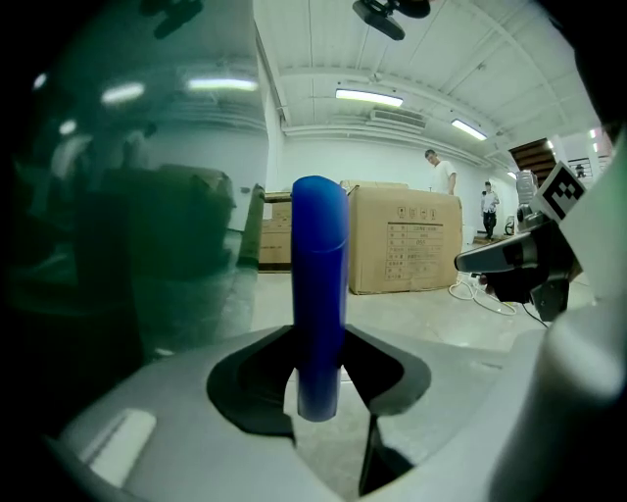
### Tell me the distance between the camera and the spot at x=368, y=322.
~1.3ft

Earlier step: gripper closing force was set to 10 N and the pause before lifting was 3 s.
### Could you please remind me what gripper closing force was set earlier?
10 N

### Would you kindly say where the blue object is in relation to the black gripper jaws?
The blue object is between the two black gripper jaws.

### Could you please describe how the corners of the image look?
The corners are dark, with a rounded fisheye-style border around the view.

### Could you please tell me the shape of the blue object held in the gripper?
A long, upright cylinder

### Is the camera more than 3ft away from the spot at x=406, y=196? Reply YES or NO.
NO

